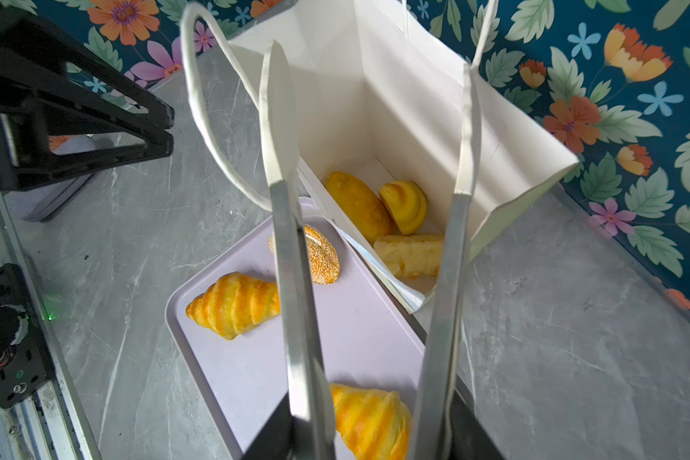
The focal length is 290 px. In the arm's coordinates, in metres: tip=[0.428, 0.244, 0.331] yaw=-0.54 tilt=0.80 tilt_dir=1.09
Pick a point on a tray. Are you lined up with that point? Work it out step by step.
Tray: pixel (371, 344)
Going straight down, the gripper lands at: (378, 357)
Gap right in the picture: about -0.010 m
Gap up in the picture: about 0.015 m
Picture right, in the arm's axes = (cos(yaw), sin(yaw)) = (cos(-0.54), sin(-0.54)) = (0.858, -0.514)
Picture up, in the arm's axes = (-sin(yaw), cos(yaw)) = (0.514, 0.858)
Move = gap right * picture right + gap up * picture up = -0.010 * (0.858, -0.514) + 0.015 * (0.514, 0.858) = (-0.001, 0.018) m
Goal = tip + move = (0.428, 0.244) + (-0.001, 0.018) = (0.427, 0.262) m
Distance to move = sqrt((-0.001)^2 + 0.018^2) = 0.018 m
Lined up (within 0.02 m)? 0.018 < 0.02, so yes
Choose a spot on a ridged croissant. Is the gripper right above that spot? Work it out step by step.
Ridged croissant: pixel (239, 303)
Going straight down, the gripper lands at: (378, 357)
Gap right in the picture: about -0.180 m
Gap up in the picture: about 0.063 m
Picture right, in the arm's axes = (cos(yaw), sin(yaw)) = (cos(-0.54), sin(-0.54)) = (0.858, -0.514)
Picture up, in the arm's axes = (-sin(yaw), cos(yaw)) = (0.514, 0.858)
Move = gap right * picture right + gap up * picture up = -0.180 * (0.858, -0.514) + 0.063 * (0.514, 0.858) = (-0.122, 0.147) m
Goal = tip + move = (0.428, 0.244) + (-0.122, 0.147) = (0.306, 0.391) m
Distance to move = sqrt((-0.122)^2 + 0.147^2) = 0.191 m
Lined up (within 0.02 m)? 0.191 >= 0.02, so no
